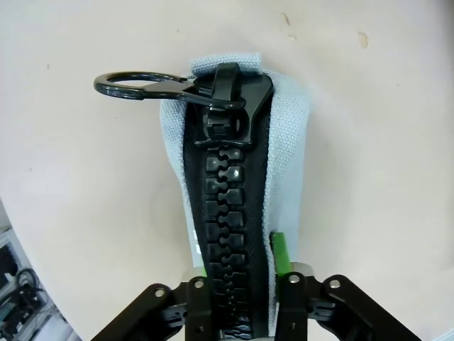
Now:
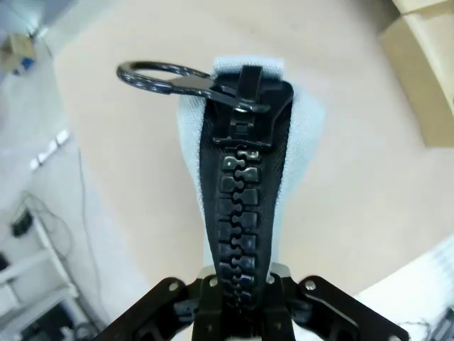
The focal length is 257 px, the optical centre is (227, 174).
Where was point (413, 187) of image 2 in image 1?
[419, 301]
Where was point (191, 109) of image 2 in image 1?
moved
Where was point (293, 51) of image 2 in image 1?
[351, 83]
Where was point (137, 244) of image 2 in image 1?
[57, 290]
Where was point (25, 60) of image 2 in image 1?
out of view
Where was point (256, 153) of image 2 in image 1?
moved
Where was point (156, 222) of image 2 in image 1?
[77, 278]
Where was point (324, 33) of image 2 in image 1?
[410, 67]
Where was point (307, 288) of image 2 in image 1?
on the gripper
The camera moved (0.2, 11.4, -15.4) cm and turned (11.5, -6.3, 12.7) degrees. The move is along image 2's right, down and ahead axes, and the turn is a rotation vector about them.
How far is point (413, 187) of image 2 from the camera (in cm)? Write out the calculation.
In image 1: (419, 301)
Lens distortion: too large to triangulate
Depth by eye ~ 31.6 cm
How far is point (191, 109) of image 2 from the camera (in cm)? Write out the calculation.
In image 1: it moved, so can't triangulate
Depth by eye ~ 9.4 cm
